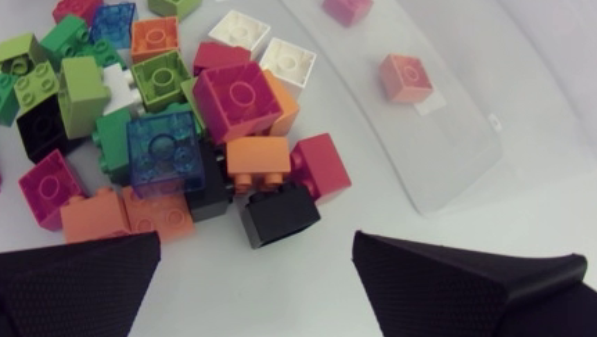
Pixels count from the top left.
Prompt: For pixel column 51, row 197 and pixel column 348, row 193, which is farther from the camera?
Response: It's pixel column 348, row 193.

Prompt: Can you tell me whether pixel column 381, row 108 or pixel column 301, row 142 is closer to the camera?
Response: It looks like pixel column 301, row 142 is nearer.

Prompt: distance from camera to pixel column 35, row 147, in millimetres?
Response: Depth: 134mm.

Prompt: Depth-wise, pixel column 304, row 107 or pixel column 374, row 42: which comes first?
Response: It's pixel column 374, row 42.

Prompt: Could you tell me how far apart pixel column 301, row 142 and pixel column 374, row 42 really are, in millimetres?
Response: roughly 77mm

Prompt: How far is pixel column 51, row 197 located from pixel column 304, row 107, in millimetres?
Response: Roughly 165mm.

